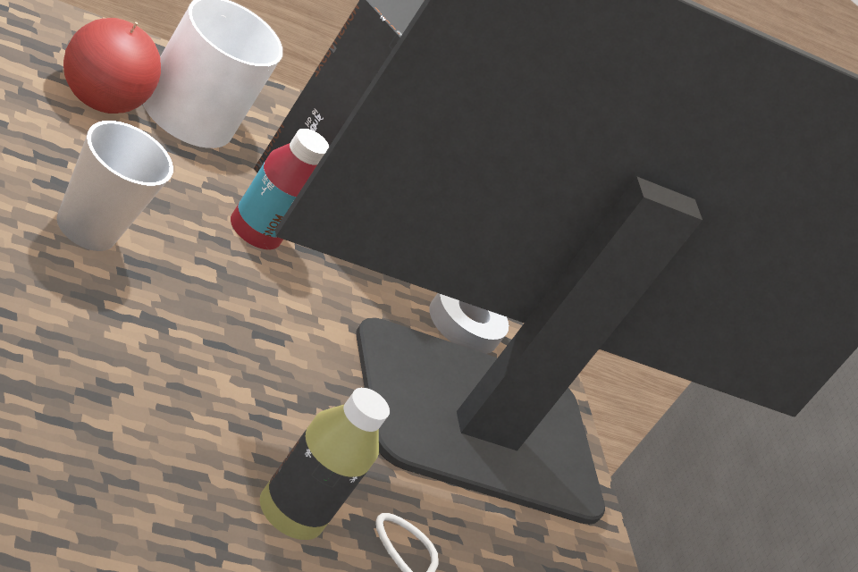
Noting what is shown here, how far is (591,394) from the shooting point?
9.985 feet

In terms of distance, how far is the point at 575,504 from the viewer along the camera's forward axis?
5.539ft

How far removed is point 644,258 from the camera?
5.175 feet

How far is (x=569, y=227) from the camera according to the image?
1.581 m

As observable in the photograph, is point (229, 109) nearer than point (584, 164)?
No

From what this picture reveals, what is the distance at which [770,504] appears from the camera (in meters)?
2.145

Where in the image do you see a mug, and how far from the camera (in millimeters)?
[209,77], 1754 millimeters

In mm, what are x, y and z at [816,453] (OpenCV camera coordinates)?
(397, 172, 2104)

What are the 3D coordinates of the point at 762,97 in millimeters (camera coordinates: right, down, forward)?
(247, -139, 1522)

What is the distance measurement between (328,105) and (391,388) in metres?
0.257

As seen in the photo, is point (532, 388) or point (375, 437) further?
point (532, 388)

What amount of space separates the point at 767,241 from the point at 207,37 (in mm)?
542

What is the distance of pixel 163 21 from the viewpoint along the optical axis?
317.6cm

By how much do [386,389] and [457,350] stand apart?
0.373ft

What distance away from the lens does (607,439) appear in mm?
2980

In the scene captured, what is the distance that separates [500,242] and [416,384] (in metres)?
0.173

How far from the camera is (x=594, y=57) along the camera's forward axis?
1.477 meters

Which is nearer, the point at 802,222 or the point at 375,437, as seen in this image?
the point at 375,437
